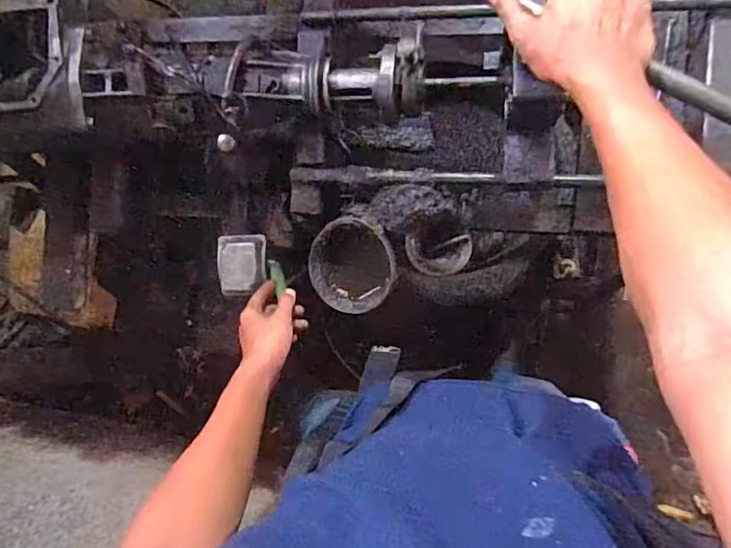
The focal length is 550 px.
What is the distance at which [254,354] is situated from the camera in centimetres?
59.5

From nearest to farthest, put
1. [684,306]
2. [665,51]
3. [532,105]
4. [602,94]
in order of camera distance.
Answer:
[684,306], [602,94], [532,105], [665,51]

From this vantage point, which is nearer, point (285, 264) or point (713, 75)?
point (713, 75)

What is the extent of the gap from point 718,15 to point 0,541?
1.30m

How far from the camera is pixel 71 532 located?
3.187 ft

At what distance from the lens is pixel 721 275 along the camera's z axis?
27.8 centimetres

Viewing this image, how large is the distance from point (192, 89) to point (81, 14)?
18.0 cm

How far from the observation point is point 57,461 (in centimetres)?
123.1

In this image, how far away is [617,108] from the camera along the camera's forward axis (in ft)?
1.24

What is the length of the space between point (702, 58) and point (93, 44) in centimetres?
73.7

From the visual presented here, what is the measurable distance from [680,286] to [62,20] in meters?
0.71

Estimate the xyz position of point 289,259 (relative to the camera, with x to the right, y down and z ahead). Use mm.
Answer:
(-115, -21, 811)

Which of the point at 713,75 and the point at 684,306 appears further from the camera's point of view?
the point at 713,75

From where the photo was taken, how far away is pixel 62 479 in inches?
45.53

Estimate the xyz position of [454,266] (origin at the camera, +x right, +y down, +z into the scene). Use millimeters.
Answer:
(117, -10, 728)

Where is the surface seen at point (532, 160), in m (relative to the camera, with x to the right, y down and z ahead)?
(0.193, -0.132, 0.644)

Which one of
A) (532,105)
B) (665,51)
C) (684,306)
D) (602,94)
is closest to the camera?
(684,306)

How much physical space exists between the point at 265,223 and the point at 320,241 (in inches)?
4.62

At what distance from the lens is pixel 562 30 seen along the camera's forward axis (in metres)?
0.43

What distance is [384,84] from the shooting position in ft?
2.01

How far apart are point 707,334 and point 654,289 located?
0.04m

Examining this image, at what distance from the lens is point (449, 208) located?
0.69m

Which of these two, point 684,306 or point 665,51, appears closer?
point 684,306
